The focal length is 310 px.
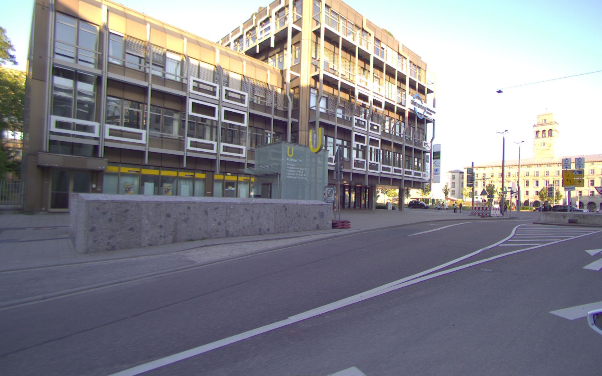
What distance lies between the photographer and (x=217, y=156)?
76.3ft

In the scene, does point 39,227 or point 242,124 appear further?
point 242,124

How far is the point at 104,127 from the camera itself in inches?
721

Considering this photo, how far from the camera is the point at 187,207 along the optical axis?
9.00m

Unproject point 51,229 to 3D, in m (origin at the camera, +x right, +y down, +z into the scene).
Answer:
(-9.17, 1.38, 11.27)

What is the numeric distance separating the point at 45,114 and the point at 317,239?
16.6m

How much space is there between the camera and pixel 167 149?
20.8m

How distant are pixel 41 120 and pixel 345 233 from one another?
18.0 meters

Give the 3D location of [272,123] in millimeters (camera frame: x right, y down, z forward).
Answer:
(-2849, -5901, 28345)

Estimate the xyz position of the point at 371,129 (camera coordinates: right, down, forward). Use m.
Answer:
(7.32, -6.28, 33.07)

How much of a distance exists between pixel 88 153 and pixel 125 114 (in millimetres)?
5798

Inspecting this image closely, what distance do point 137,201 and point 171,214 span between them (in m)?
0.93

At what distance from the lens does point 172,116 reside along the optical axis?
22.6 meters

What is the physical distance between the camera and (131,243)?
26.5ft

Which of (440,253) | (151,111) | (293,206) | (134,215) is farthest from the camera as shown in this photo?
(151,111)

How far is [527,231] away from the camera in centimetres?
1356

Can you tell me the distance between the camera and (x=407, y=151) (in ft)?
133

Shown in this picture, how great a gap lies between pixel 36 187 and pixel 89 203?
13531 mm

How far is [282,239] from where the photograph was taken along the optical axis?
959 centimetres

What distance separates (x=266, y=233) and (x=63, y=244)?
18.3ft

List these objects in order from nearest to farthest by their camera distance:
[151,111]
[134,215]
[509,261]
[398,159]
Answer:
[509,261]
[134,215]
[151,111]
[398,159]

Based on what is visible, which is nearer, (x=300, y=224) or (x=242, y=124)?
(x=300, y=224)

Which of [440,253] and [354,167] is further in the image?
[354,167]
